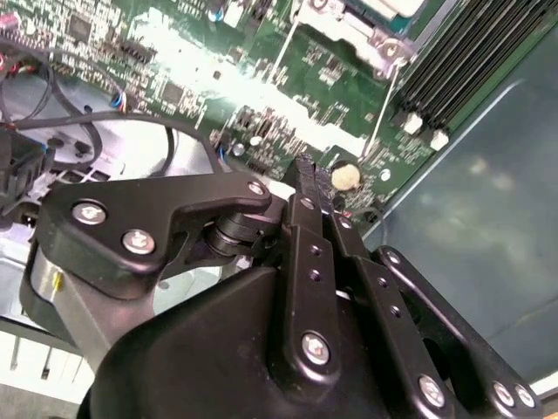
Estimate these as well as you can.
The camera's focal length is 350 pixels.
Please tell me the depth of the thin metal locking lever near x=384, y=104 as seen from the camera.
Looks like 208 mm.
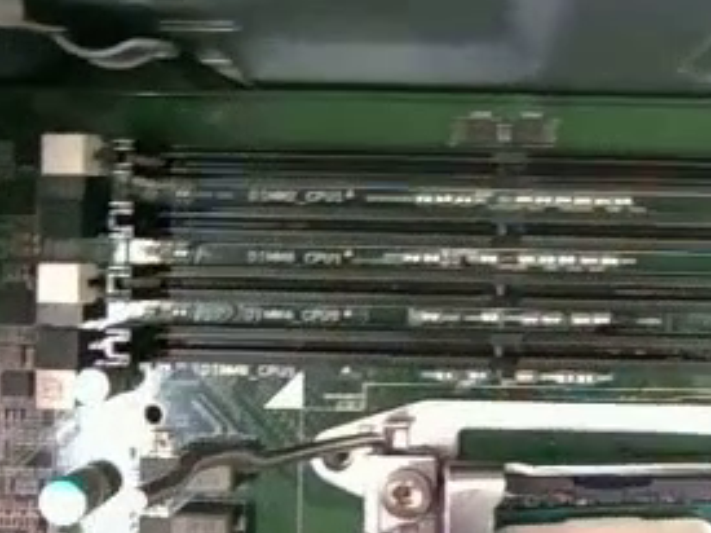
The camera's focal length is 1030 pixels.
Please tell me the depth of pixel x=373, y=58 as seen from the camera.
Looks like 163 mm.
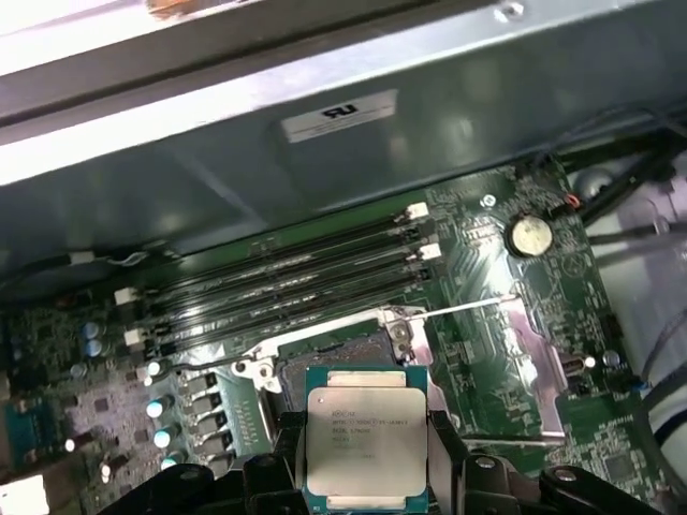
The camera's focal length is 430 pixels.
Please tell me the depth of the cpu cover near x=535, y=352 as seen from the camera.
Looks like 167 mm.
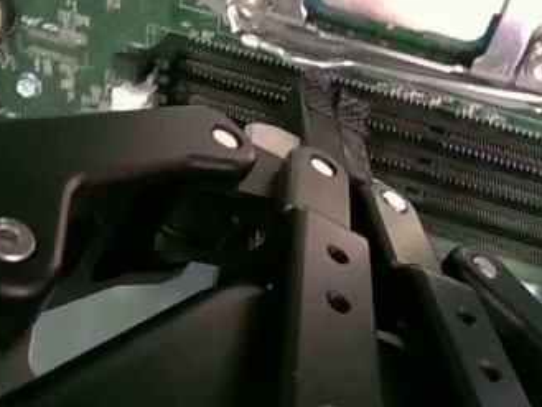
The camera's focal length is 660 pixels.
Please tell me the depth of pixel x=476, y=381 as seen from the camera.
Looks like 81 mm.
